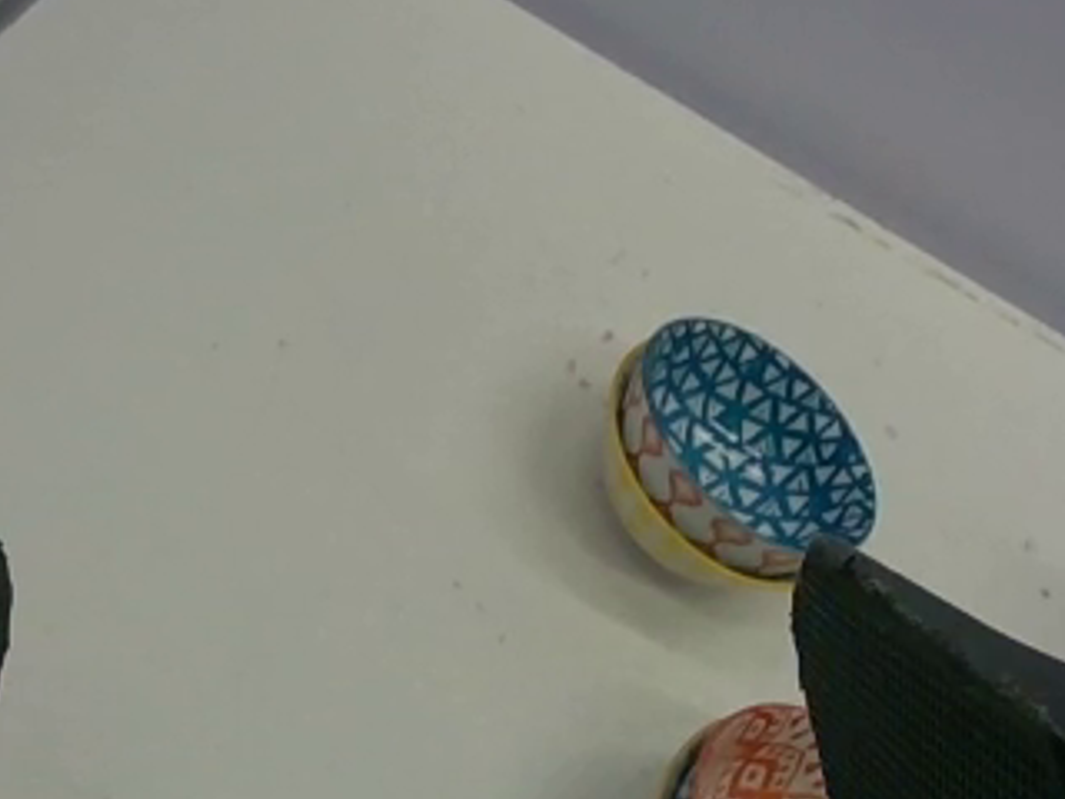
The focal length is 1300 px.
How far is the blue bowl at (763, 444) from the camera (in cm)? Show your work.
True span ≈ 11.8 cm
Edge pixels: (656, 335), (863, 542)
Apparent span = √((863 − 656)² + (542 − 335)²) = 293 px
Distance from the camera = focal length × true span / apparent span = 1300 × 11.8 / 293 = 52.4 cm
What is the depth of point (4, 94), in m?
0.556
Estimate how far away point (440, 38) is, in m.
0.697
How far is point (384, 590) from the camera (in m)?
0.493
